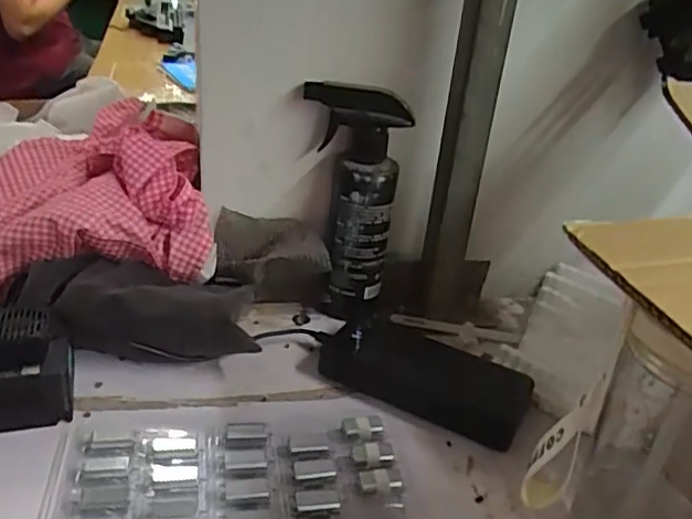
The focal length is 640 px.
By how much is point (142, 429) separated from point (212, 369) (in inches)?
3.35

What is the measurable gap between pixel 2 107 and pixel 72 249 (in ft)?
1.11

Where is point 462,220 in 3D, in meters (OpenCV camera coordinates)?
(0.106, -0.036, 0.584)

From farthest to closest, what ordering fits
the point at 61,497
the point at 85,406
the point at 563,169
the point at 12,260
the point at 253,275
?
1. the point at 563,169
2. the point at 253,275
3. the point at 12,260
4. the point at 85,406
5. the point at 61,497

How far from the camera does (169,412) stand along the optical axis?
450 mm

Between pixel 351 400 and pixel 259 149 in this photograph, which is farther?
pixel 259 149

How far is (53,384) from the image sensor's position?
41.3cm

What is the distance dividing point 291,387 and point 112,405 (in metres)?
0.13

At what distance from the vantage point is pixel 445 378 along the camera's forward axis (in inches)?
19.39

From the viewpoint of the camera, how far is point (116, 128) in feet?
1.94

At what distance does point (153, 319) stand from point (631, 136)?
0.46 metres

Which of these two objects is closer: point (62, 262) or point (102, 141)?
point (62, 262)

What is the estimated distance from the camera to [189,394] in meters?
0.48

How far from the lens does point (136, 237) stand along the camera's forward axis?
0.51 metres

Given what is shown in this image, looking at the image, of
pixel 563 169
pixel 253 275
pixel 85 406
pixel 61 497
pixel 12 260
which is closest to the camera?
pixel 61 497

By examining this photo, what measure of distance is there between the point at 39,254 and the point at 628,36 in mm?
525

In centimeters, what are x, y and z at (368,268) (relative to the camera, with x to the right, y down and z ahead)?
(1.9, 0.8, 55.9)

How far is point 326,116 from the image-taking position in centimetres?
52.7

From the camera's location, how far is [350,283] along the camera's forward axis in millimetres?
568

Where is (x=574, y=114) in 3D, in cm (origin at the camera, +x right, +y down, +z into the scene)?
(21.0, -13.4, 59.7)

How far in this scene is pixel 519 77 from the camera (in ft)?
1.78

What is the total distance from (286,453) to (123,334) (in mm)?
154

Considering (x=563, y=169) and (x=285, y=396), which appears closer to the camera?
(x=285, y=396)
